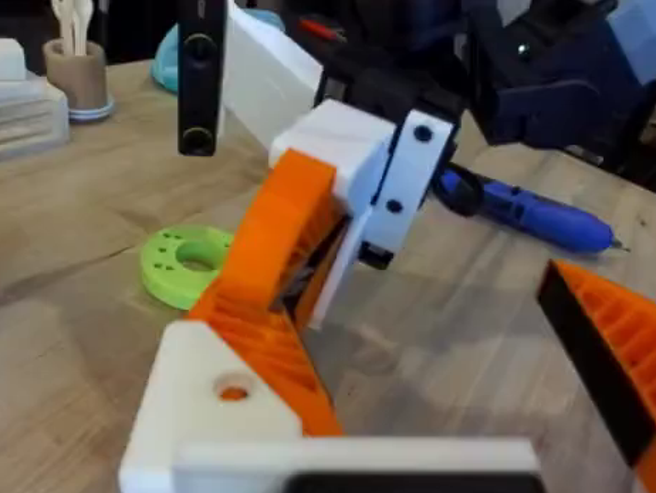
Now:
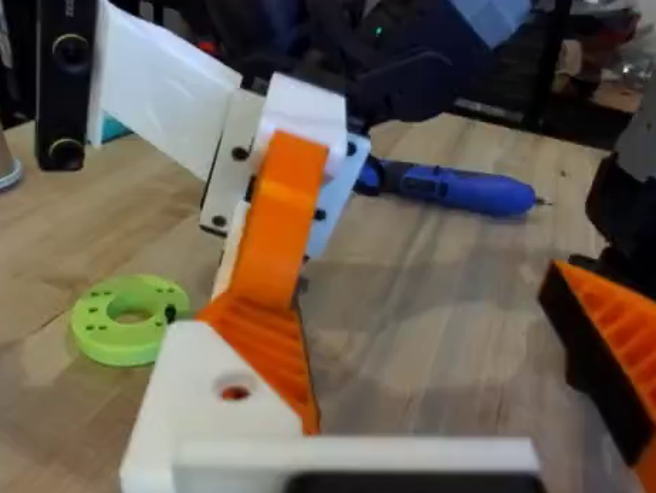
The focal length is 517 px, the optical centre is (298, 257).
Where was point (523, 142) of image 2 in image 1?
[605, 184]
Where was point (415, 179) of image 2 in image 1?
[491, 195]
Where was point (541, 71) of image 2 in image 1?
[632, 119]
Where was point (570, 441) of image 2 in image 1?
[609, 486]
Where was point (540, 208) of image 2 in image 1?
[615, 251]
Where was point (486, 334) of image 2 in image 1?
[539, 362]
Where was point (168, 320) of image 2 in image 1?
hidden
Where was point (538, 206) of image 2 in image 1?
[614, 249]
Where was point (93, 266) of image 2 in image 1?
[166, 210]
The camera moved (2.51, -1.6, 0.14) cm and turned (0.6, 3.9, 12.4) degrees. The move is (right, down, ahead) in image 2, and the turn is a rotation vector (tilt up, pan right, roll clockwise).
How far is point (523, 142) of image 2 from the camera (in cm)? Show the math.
In image 1: (605, 184)
Lens distortion: small
Corrected for the turn = (605, 184) rotated by (-0.6, -3.9, -12.4) degrees = (538, 134)
Parallax in x = 538 - 523 = 15 px
Pixels from centre = 538 - 298 = 240 px
Depth = (focal length * move right - pixels from centre * move ahead) / parallax = (517 * 2.51 - 240 * 0.14) / 15 = (1297.67 - 33.6) / 15 = 1264.07 / 15 = 84.3 cm
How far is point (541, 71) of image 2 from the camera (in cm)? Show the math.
In image 1: (632, 119)
Lens distortion: small
Corrected for the turn = (632, 119) rotated by (-0.6, -3.9, -12.4) degrees = (549, 68)
Parallax in x = 549 - 541 = 8 px, too small to triangulate
Depth ≈ 151.9 cm
